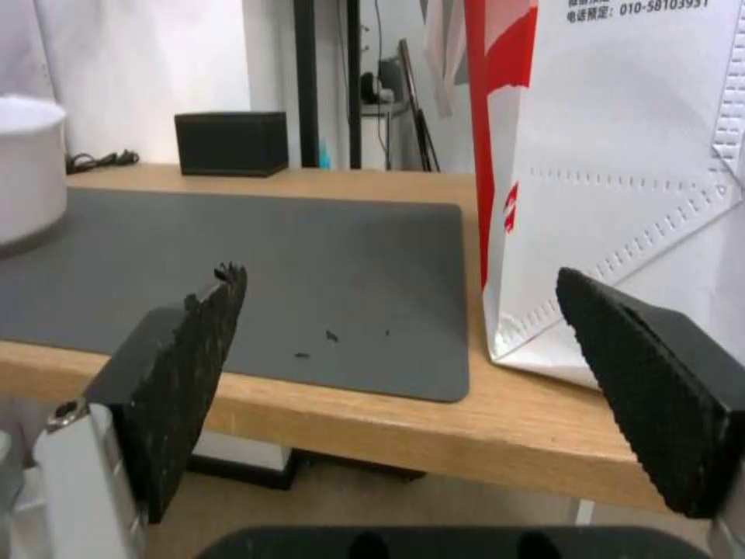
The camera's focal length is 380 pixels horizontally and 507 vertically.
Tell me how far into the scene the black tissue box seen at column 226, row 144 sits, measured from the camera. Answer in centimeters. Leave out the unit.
78.3
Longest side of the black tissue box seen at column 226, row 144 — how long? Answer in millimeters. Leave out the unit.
228
